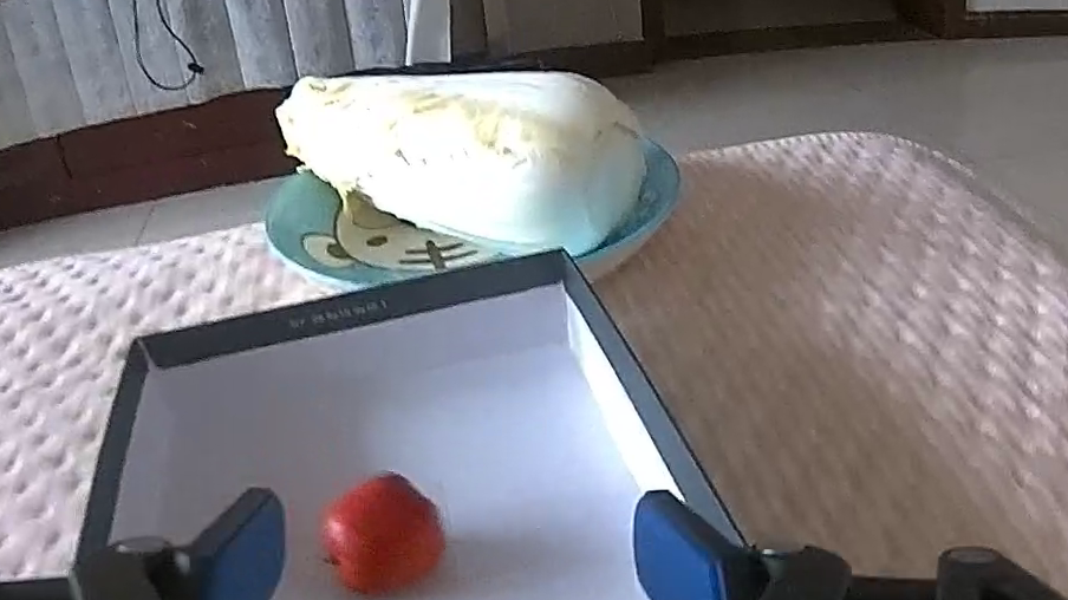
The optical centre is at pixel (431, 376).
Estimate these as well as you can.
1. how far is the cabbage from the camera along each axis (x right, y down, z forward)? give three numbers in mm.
(4, -59, 388)
